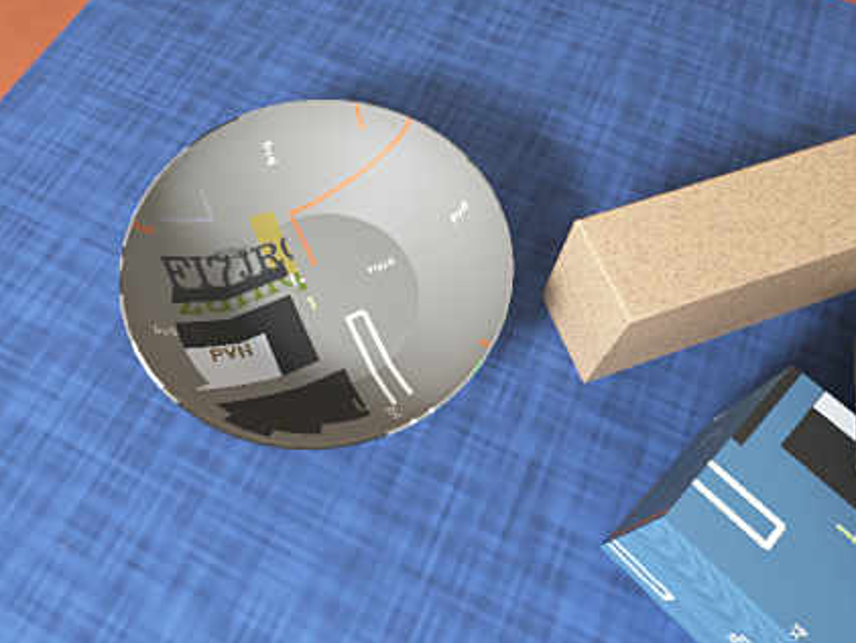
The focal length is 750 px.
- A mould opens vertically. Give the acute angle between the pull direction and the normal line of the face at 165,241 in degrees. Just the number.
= 50
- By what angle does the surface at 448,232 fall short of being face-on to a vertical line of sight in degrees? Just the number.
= 43
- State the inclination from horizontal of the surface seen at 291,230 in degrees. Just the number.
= 2
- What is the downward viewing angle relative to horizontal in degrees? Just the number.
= 67
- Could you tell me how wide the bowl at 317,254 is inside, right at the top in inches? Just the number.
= 5
